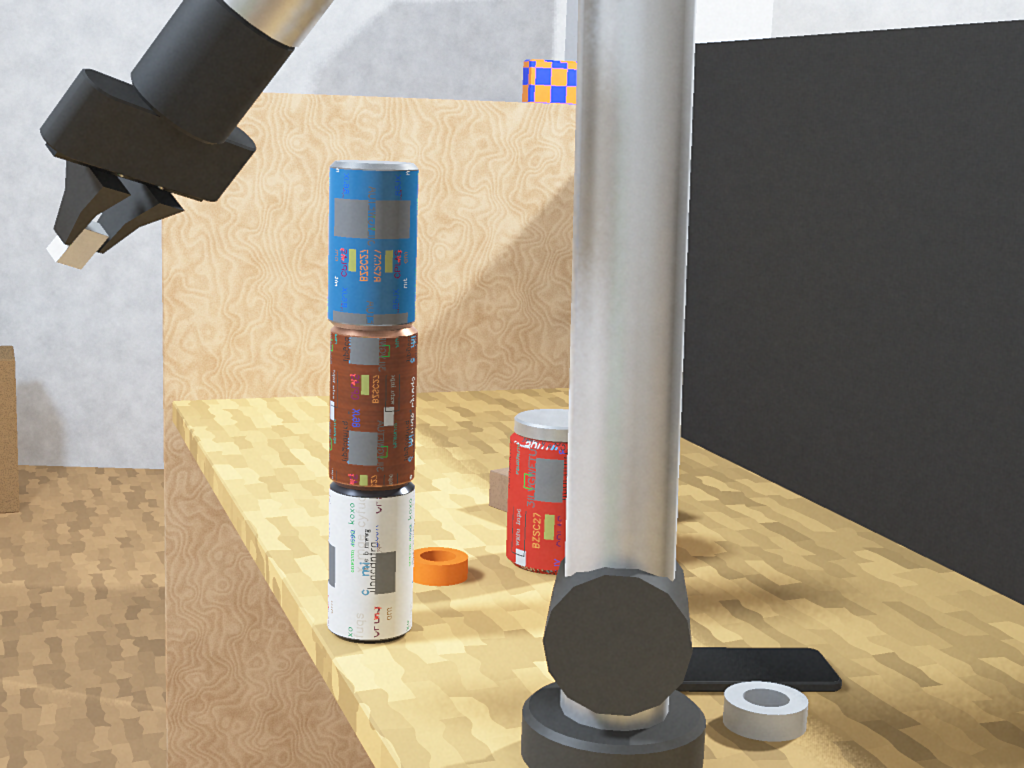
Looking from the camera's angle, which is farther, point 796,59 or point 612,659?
point 796,59

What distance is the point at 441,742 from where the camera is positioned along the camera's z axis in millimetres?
939

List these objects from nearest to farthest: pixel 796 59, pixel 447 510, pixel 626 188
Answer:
1. pixel 626 188
2. pixel 447 510
3. pixel 796 59

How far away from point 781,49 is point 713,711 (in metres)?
1.151

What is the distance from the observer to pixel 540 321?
2.144m

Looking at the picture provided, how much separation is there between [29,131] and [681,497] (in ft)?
10.517

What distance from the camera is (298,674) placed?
2.117m

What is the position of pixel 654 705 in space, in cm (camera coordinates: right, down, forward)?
(8.6, 19.3, 86.3)

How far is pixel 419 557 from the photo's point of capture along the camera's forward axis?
4.146 ft

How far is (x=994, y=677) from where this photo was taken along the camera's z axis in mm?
1085

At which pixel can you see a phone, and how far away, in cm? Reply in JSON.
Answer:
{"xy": [759, 668], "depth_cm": 106.4}

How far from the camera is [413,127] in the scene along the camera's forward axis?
2.023 m

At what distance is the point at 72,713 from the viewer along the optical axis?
2634 millimetres

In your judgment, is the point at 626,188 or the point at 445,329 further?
the point at 445,329

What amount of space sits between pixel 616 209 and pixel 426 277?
4.128 ft

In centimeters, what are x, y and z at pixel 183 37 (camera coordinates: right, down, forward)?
(-18.7, -19.8, 82.1)

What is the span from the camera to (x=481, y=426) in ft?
6.198

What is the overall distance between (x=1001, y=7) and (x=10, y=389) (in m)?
3.007
